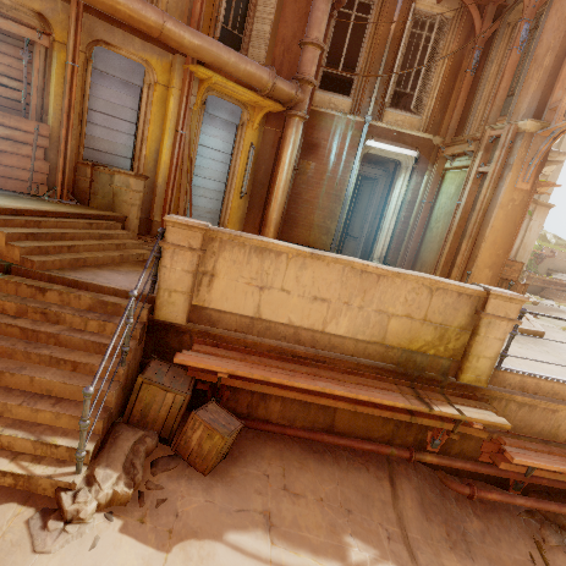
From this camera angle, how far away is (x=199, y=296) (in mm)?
5697

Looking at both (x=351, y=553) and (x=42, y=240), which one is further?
(x=42, y=240)

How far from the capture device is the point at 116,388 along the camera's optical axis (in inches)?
177

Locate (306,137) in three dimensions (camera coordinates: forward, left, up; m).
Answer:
(12.40, -0.66, 4.39)

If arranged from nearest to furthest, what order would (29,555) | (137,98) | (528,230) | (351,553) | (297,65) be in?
(29,555) → (351,553) → (137,98) → (297,65) → (528,230)

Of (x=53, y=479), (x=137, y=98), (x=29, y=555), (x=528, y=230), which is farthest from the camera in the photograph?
(x=528, y=230)

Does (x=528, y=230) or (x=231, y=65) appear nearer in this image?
(x=231, y=65)

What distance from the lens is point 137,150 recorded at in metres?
9.89

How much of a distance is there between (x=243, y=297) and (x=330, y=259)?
4.50 ft

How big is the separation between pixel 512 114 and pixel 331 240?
5.57 meters

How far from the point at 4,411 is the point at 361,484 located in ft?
15.8

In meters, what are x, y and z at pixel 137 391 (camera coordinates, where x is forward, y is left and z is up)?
(4.82, 1.88, -1.41)

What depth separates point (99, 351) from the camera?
4.89 metres

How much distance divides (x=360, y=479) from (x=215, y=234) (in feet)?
13.7

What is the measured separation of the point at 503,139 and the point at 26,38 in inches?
417

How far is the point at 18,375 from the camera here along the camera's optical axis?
4.28m

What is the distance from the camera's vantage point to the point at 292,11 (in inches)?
458

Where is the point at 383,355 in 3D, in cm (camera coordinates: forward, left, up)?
(609, -153, -113)

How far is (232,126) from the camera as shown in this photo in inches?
462

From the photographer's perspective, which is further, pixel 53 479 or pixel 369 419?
pixel 369 419

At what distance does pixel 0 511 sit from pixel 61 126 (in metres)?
7.74

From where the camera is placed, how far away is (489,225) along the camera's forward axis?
10.0 m

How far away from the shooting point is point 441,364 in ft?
20.3
